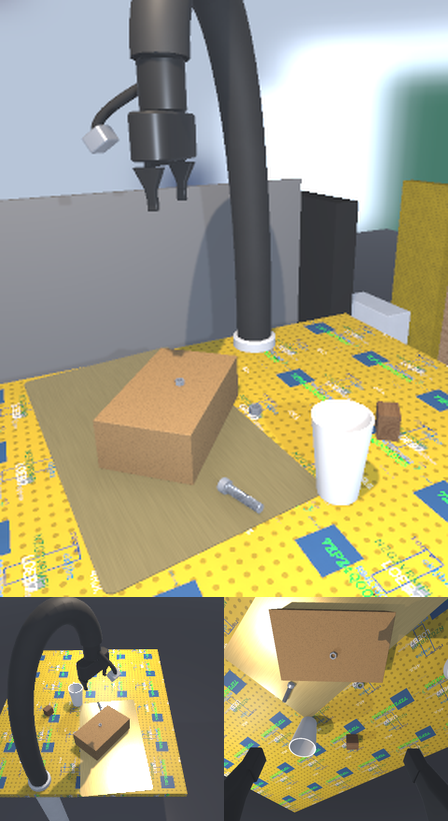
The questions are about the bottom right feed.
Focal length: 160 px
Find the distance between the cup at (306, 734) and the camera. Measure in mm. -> 429 mm
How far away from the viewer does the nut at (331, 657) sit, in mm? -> 326 mm
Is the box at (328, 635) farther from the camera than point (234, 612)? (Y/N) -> N
